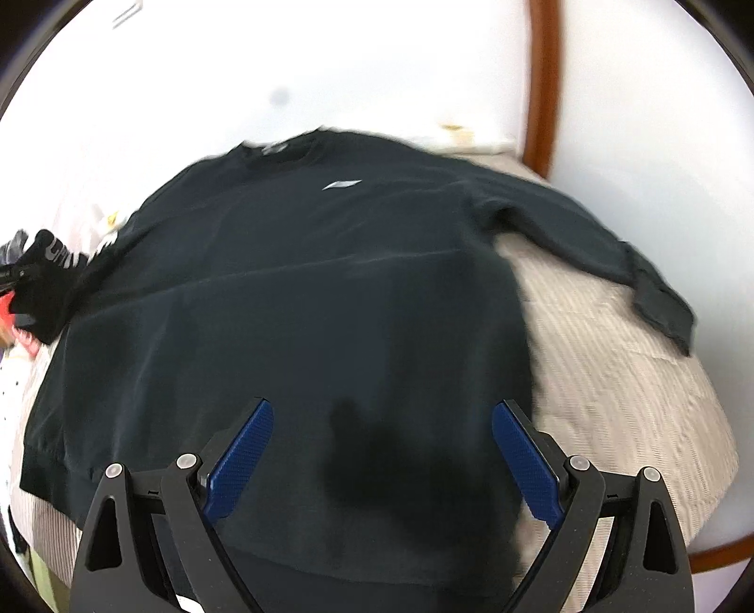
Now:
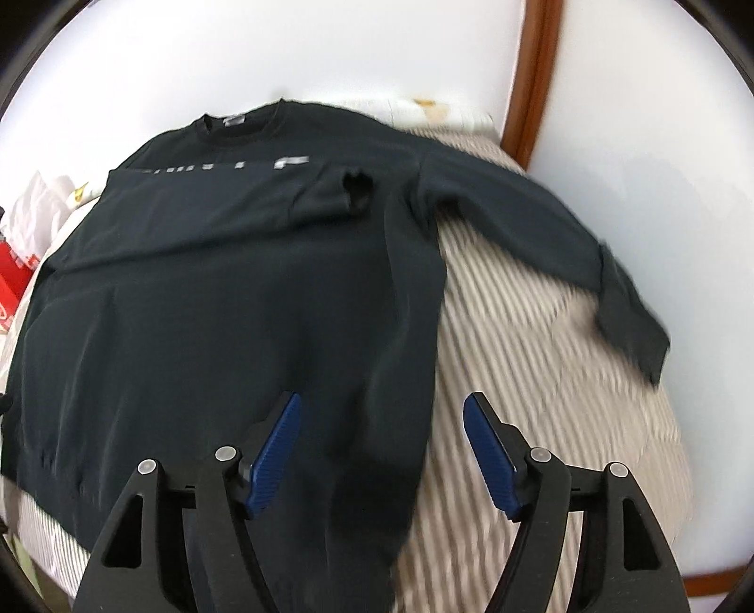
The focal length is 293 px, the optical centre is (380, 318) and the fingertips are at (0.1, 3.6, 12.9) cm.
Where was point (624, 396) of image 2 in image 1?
[664, 367]
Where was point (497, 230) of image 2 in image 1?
[542, 239]
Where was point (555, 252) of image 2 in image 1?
[591, 252]
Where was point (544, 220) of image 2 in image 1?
[577, 228]
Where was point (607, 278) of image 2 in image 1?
[637, 271]
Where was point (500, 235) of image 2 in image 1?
[544, 243]
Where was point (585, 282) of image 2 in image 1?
[619, 276]
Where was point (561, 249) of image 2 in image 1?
[595, 249]
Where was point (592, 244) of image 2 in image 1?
[617, 242]
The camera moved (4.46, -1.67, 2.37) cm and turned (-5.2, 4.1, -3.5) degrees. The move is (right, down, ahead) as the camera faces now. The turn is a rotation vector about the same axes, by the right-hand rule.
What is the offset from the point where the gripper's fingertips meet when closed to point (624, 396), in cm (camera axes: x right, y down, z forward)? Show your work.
Match in image 1: (664, 367)
Lens distortion: too large to triangulate
Depth by eye ≈ 15.2 cm
Right of the camera ≈ 17.7 cm
Down from the camera ≈ 5.7 cm
Offset = (right, down, depth) − fingertips = (17.7, 5.7, 15.2) − (0.1, 3.6, 12.9) = (17.6, 2.1, 2.3) cm
Between the fingers? no
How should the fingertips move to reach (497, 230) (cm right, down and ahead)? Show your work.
Match in image 1: (542, 239)
Lens distortion: too large to triangulate
Depth by eye ≈ 22.2 cm
Right of the camera ≈ 9.7 cm
Down from the camera ≈ -7.3 cm
Offset = (right, down, depth) − fingertips = (9.7, -7.3, 22.2) − (0.1, 3.6, 12.9) = (9.6, -10.9, 9.3) cm
Between the fingers? no
